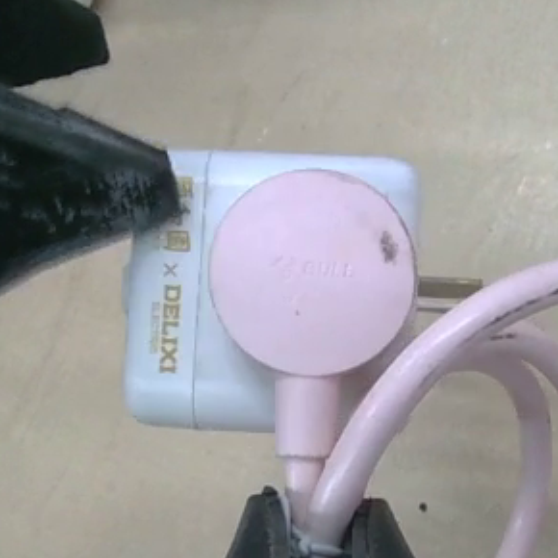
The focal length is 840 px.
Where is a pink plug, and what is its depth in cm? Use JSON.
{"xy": [312, 268], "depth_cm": 14.3}
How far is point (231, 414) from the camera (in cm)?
15.6
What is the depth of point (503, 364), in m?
0.161
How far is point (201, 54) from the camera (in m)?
0.355
